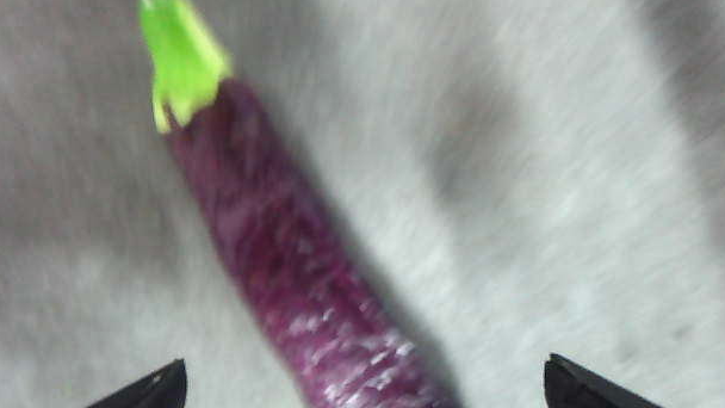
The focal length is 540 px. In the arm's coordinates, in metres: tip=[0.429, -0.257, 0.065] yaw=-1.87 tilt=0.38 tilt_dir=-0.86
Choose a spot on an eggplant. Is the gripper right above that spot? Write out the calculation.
Eggplant: pixel (333, 338)
Spot straight below the gripper: (352, 359)
Offset right in the image ≈ -0.005 m
Offset up in the image ≈ 0.006 m
Image right, in the arm's axes = (cos(yaw), sin(yaw)) = (cos(-1.87), sin(-1.87)) = (-0.295, -0.956)
Image up, in the arm's axes = (-sin(yaw), cos(yaw)) = (0.956, -0.295)
Move = offset right × image right + offset up × image up = -0.005 × (-0.295, -0.956) + 0.006 × (0.956, -0.295) = (0.007, 0.003) m
New position = tip + move = (0.429, -0.257) + (0.007, 0.003) = (0.436, -0.254) m
Length of the move = √(0.007² + 0.003²) = 0.008 m
Lined up (within 0.02 m)? 0.008 < 0.02, so yes
